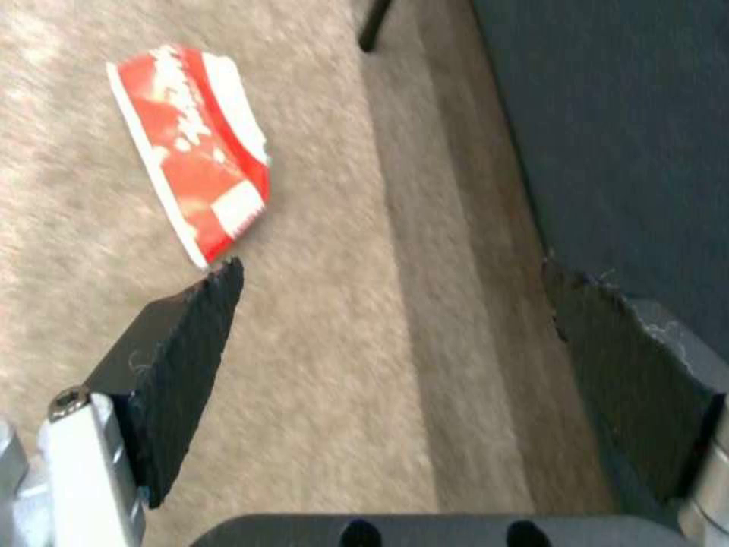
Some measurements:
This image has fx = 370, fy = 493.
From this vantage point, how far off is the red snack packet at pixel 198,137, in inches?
approximately 13.3 in
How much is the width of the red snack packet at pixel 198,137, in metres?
approximately 0.102 m
